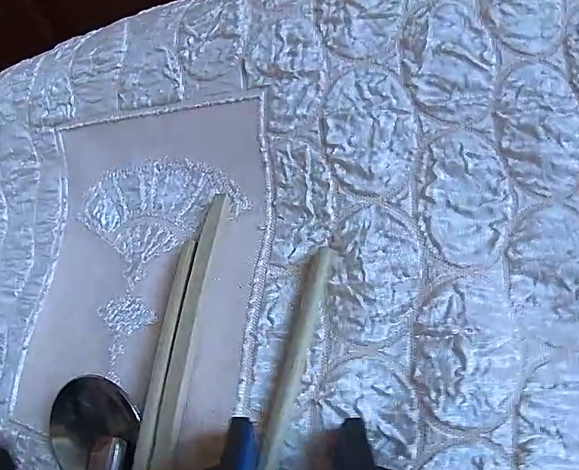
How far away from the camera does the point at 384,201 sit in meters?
0.144

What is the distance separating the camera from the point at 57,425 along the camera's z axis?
0.135 metres

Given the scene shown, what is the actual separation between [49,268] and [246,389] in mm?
108

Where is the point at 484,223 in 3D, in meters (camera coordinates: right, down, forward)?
(0.058, -0.005, 0.132)

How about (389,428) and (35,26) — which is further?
(35,26)

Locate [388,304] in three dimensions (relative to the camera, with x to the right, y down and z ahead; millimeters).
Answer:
(28, 19, 131)

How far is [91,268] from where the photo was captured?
172 mm

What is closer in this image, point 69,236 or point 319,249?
point 319,249

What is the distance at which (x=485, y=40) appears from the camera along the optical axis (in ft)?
0.443

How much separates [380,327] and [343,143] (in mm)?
60

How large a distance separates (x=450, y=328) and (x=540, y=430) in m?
0.038

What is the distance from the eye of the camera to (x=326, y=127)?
0.152 m

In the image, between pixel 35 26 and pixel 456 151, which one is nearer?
pixel 456 151

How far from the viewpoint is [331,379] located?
0.407ft

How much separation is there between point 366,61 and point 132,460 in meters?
0.147

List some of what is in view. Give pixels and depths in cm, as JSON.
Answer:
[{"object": "metal spoon", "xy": [93, 423], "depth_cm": 13.2}, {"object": "smooth embroidered panel", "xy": [161, 202], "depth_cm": 17.1}, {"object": "single chopstick", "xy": [302, 324], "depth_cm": 13.6}]

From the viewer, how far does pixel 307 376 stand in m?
0.126

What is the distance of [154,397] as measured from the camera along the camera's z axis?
5.21 inches
